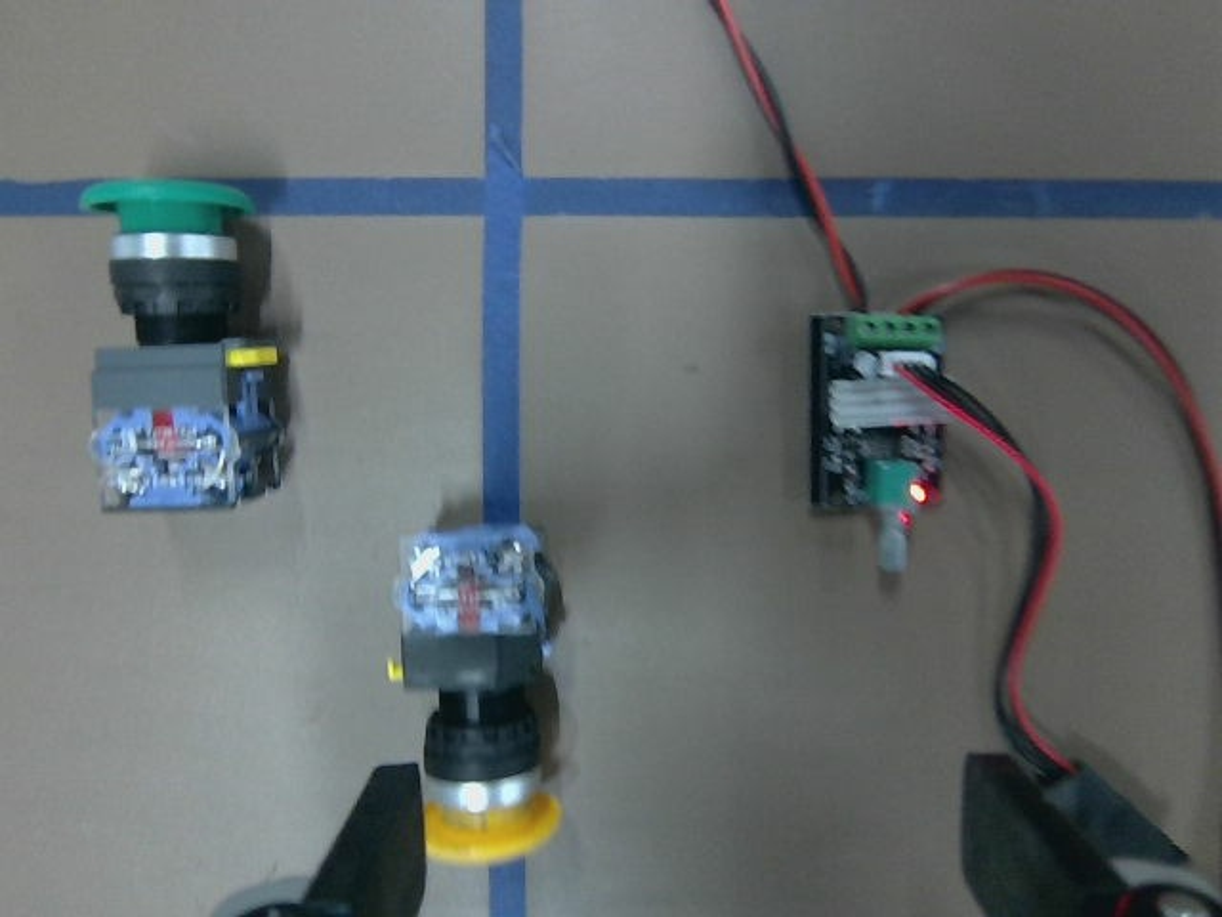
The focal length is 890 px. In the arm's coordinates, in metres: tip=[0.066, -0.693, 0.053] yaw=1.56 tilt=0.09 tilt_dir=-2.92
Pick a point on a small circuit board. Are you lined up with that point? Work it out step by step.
Small circuit board: pixel (875, 430)
Going straight down, the gripper lands at: (671, 666)
Offset right in the image ≈ 0.054 m
Offset up in the image ≈ 0.063 m
Image right, in the arm's axes = (cos(yaw), sin(yaw)) = (cos(1.56), sin(1.56)) = (0.011, 1.000)
Image up, in the arm's axes = (-sin(yaw), cos(yaw)) = (-1.000, 0.011)
Move = offset right × image right + offset up × image up = 0.054 × (0.011, 1.000) + 0.063 × (-1.000, 0.011) = (-0.062, 0.055) m
Target = tip + move = (0.066, -0.693) + (-0.062, 0.055) = (0.004, -0.638) m
Distance to move = √((-0.062)² + 0.055²) = 0.083 m
Lined up (within 0.02 m)? 0.083 ≥ 0.02, so no
